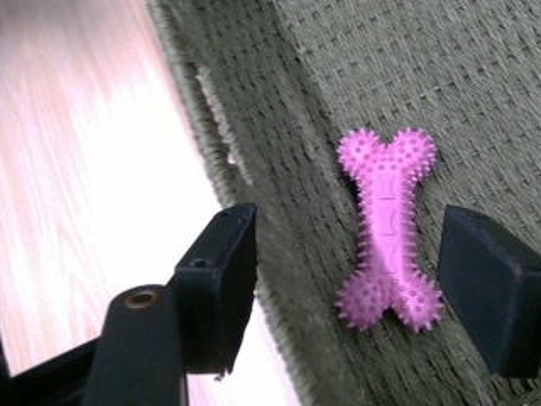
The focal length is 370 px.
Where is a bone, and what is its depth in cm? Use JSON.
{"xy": [387, 225], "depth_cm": 20.5}
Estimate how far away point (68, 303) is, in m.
0.27
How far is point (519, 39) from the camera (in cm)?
24.4
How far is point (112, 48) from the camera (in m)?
0.31
